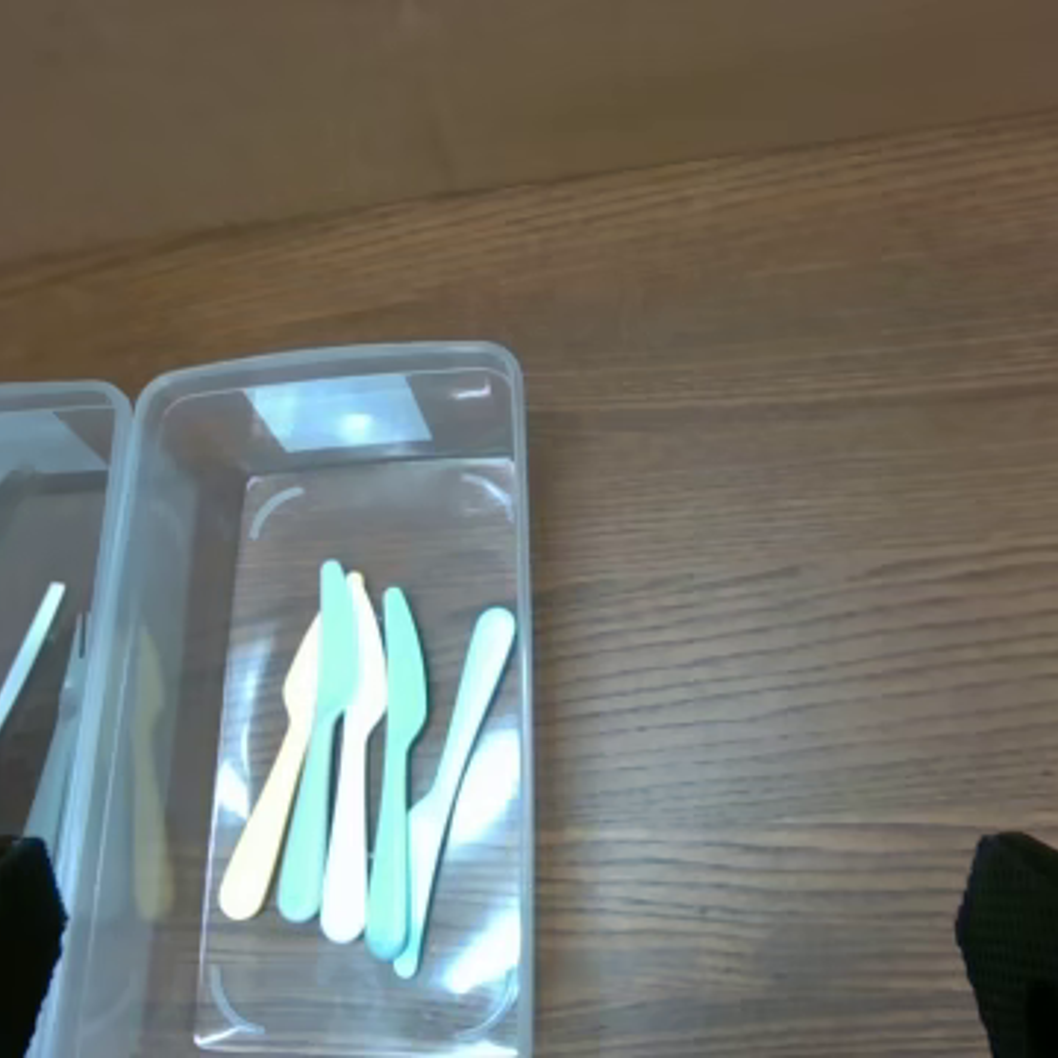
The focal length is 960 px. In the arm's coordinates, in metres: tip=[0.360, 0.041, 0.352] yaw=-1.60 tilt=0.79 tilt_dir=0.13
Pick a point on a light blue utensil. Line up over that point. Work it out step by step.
Light blue utensil: at (495, 630)
Spot straight below the gripper: (626, 878)
Offset right in the picture ≈ -0.060 m
Offset up in the picture ≈ 0.115 m
Picture right, in the arm's axes = (cos(yaw), sin(yaw)) = (cos(-1.60), sin(-1.60)) = (-0.029, -1.000)
Picture up, in the arm's axes = (-sin(yaw), cos(yaw)) = (1.000, -0.029)
Move = offset right × picture right + offset up × picture up = -0.060 × (-0.029, -1.000) + 0.115 × (1.000, -0.029) = (0.117, 0.057) m
Goal = tip + move = (0.360, 0.041) + (0.117, 0.057) = (0.477, 0.098) m
Distance to move = √(0.117² + 0.057²) = 0.130 m
Lined up before the move (within 0.02 m)? 0.130 ≥ 0.02, so no
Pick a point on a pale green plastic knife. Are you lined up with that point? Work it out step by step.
Pale green plastic knife: at (404, 642)
Spot straight below the gripper: (626, 878)
Offset right in the picture ≈ -0.106 m
Offset up in the picture ≈ 0.110 m
Picture right, in the arm's axes = (cos(yaw), sin(yaw)) = (cos(-1.60), sin(-1.60)) = (-0.029, -1.000)
Picture up, in the arm's axes = (-sin(yaw), cos(yaw)) = (1.000, -0.029)
Move = offset right × picture right + offset up × picture up = -0.106 × (-0.029, -1.000) + 0.110 × (1.000, -0.029) = (0.113, 0.103) m
Goal = tip + move = (0.360, 0.041) + (0.113, 0.103) = (0.473, 0.144) m
Distance to move = √(0.113² + 0.103²) = 0.153 m
Lined up (within 0.02 m)? 0.153 ≥ 0.02, so no
